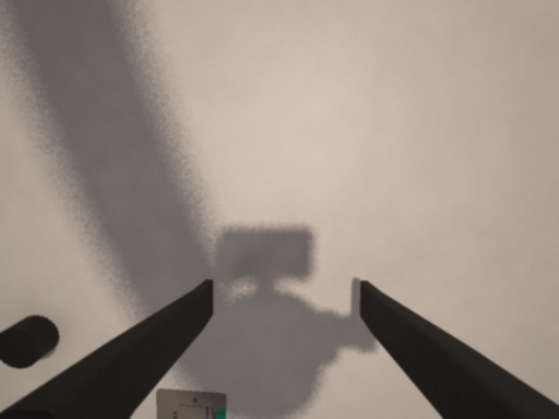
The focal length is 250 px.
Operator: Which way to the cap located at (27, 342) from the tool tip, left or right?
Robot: Left
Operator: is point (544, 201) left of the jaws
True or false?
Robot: False
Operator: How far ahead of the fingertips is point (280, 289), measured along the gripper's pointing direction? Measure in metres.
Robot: 0.018 m
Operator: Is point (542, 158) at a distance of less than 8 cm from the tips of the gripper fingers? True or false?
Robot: False
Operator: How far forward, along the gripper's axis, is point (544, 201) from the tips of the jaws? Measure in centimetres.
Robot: 1.1 cm
